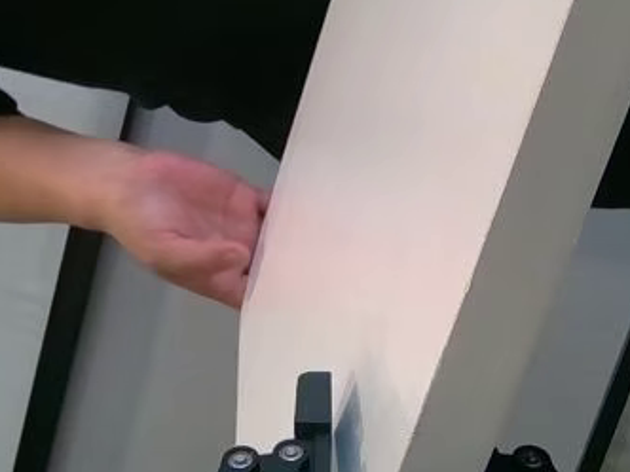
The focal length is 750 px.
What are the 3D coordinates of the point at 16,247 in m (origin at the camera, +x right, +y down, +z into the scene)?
(-0.476, 0.017, 1.194)

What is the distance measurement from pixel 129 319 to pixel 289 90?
2.379 ft

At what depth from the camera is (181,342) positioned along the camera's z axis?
1.281 m

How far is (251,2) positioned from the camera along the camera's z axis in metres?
0.584

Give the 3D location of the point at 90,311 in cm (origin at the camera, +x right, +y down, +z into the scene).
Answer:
(-37.0, 12.4, 124.0)

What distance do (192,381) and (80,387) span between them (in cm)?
18.6

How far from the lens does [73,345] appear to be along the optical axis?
1.242 metres

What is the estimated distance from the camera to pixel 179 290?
1.256 metres

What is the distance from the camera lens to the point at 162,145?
1.193 metres

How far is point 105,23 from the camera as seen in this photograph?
590mm

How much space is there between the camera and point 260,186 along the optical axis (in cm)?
123.1

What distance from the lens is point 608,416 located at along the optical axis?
4.668 ft

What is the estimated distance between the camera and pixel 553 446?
144.7 cm

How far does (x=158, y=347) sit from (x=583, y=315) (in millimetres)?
776

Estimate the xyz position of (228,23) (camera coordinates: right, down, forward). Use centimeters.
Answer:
(-6.9, -17.1, 59.4)
